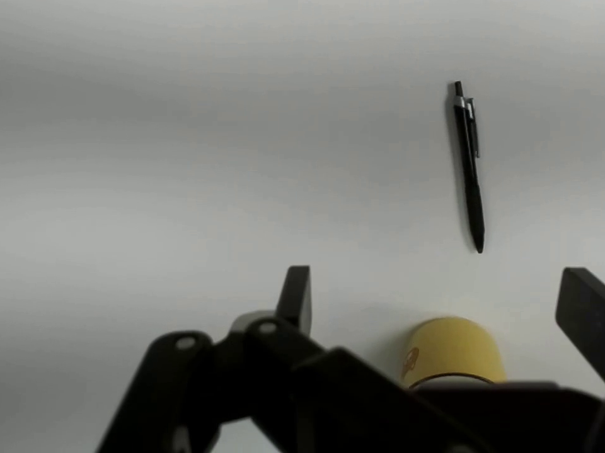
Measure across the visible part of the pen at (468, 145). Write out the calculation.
True size ≈ 13.3 cm
Edges: (460, 82), (482, 248)
Size in pixels = √((482 − 460)² + (248 − 82)²) = 167 px
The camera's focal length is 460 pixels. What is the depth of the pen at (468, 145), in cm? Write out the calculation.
Depth = focal length × true size / size in pixels = 460 × 13.3 / 167 = 36.6 cm
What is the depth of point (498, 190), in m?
0.364
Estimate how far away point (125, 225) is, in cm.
42.6
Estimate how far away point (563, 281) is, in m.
0.159
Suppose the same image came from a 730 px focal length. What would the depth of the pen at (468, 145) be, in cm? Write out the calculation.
Depth = focal length × true size / size in pixels = 730 × 13.3 / 167 = 58.1 cm
